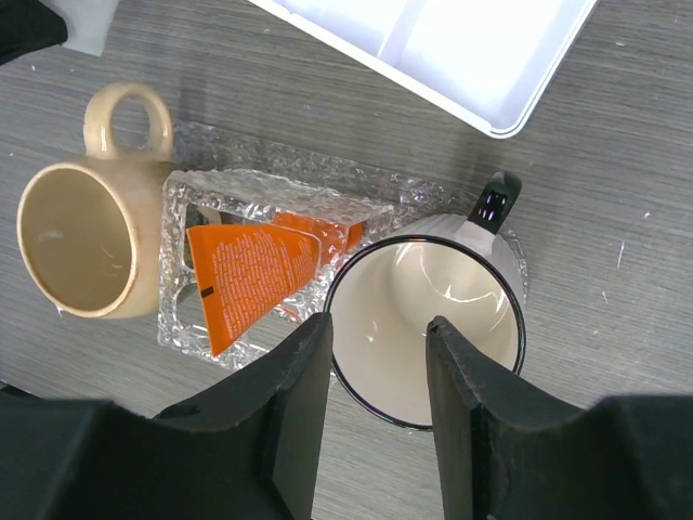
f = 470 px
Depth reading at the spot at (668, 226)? 24.1 centimetres
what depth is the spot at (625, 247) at 25.1 centimetres
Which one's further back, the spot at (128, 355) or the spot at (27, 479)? the spot at (128, 355)
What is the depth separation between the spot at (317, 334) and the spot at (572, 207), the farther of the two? 13.6 centimetres
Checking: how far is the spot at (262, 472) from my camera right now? 6.6 centimetres
